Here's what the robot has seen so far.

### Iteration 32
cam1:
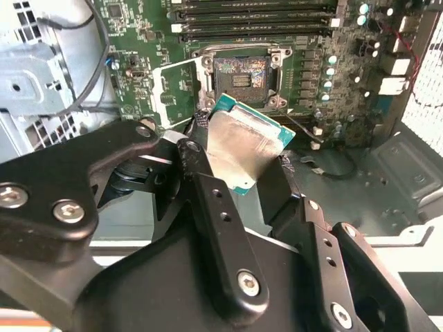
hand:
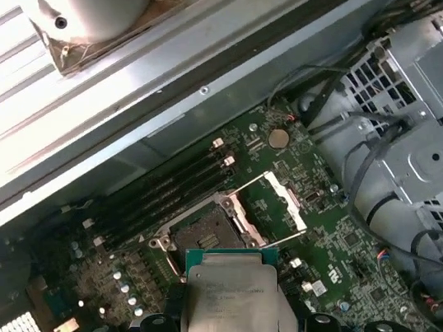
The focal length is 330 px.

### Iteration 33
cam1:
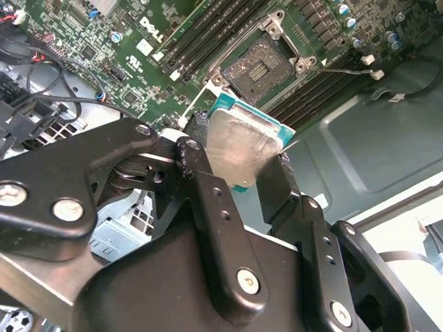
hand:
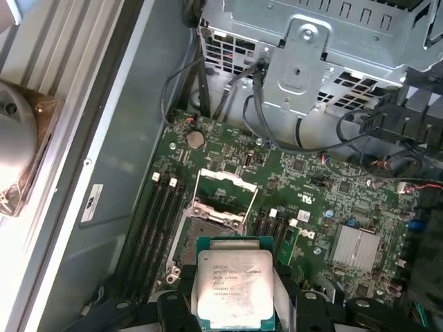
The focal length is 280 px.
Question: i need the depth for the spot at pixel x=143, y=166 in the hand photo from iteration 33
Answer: approx. 303mm


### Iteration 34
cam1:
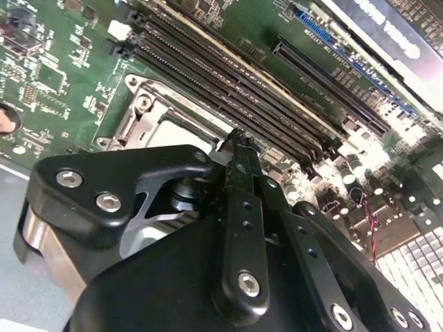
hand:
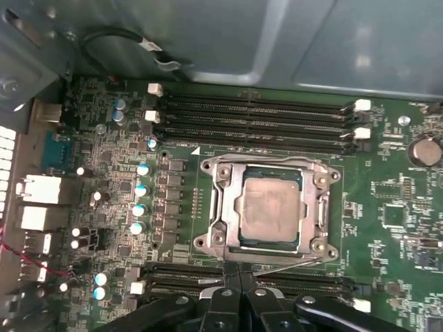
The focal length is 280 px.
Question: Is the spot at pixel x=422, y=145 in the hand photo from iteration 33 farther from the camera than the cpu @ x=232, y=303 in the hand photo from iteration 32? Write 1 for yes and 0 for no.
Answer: 1

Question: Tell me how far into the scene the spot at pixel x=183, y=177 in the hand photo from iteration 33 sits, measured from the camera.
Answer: approx. 320mm

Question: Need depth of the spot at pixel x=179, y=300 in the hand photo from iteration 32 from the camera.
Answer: approx. 137mm

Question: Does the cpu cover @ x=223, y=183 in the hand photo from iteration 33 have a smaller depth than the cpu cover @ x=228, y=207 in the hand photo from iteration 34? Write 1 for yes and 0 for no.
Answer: 0

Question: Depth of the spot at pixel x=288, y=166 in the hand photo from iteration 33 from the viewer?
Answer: approx. 319mm

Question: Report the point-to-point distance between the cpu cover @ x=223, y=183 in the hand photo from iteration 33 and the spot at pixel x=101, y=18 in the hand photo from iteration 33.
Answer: approx. 273mm

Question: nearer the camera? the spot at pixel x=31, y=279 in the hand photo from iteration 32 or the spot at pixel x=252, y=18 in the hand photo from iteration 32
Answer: the spot at pixel x=31, y=279 in the hand photo from iteration 32

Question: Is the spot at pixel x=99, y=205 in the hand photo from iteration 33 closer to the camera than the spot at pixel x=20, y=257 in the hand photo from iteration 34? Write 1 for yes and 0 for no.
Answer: 0

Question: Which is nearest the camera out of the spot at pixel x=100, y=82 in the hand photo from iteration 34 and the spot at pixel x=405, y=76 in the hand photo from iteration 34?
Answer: the spot at pixel x=405, y=76 in the hand photo from iteration 34

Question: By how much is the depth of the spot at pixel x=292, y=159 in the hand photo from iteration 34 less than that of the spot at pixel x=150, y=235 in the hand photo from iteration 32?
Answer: 121mm

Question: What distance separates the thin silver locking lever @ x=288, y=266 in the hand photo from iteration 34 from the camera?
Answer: approx. 192mm

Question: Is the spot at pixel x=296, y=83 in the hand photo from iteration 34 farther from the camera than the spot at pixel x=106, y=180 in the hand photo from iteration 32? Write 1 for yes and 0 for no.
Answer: 0

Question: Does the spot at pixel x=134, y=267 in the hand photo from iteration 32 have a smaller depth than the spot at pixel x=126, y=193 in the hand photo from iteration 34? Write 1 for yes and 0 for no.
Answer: 0

